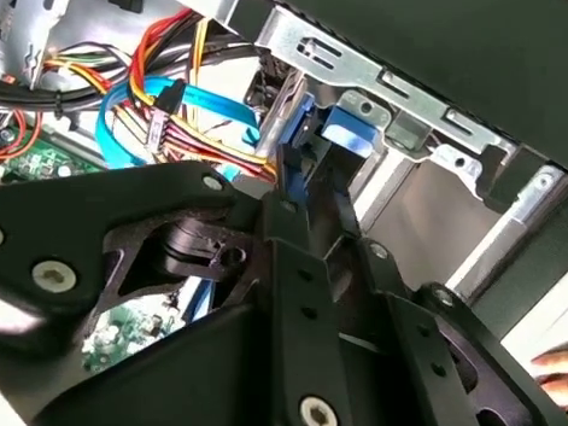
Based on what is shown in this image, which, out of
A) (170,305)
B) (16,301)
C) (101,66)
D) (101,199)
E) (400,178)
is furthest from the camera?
(170,305)

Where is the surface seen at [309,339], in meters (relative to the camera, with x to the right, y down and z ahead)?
(0.004, 0.021, 0.077)

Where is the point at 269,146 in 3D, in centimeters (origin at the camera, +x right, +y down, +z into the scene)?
(-0.5, -2.3, 16.7)

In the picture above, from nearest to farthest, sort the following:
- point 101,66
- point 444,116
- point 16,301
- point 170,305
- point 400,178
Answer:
1. point 16,301
2. point 444,116
3. point 101,66
4. point 400,178
5. point 170,305

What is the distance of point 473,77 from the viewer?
13.1cm

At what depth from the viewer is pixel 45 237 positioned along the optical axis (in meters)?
0.073

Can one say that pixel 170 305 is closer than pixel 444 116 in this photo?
No

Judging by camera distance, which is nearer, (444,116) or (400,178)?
(444,116)

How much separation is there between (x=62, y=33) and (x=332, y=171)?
0.223m

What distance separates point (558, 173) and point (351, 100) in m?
0.067

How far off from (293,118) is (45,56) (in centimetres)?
15.6

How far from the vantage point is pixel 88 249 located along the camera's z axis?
0.075 meters

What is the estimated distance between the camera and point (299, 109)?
0.163 meters

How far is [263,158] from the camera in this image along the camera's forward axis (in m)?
0.159

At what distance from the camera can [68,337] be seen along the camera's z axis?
68mm

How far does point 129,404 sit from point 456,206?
0.198 meters

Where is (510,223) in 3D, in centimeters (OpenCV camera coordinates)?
(7.3, 0.4, 15.4)

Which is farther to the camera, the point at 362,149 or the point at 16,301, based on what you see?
the point at 362,149

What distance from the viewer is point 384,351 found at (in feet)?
0.308

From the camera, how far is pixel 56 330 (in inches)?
2.57

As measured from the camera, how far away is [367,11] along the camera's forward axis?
0.412ft

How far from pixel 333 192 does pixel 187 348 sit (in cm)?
8.3
